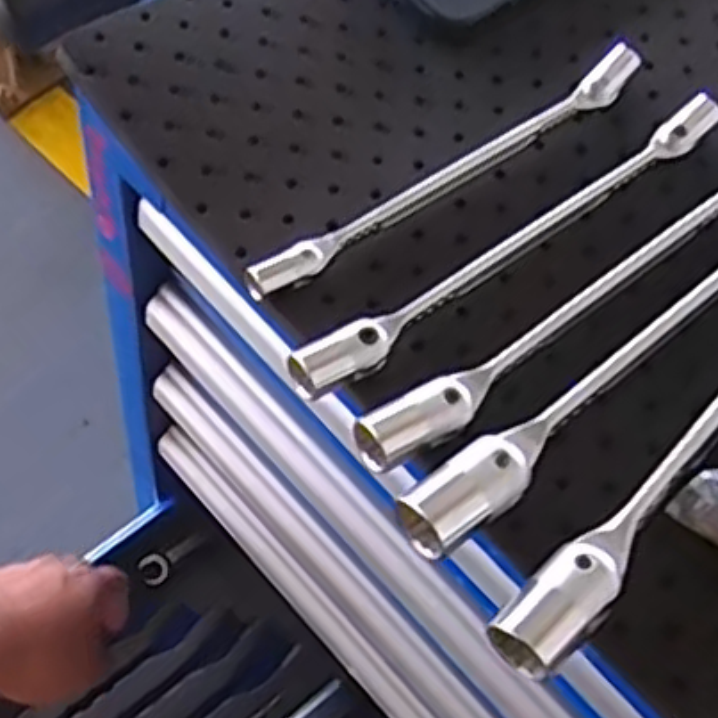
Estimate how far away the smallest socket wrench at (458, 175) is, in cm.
38.6
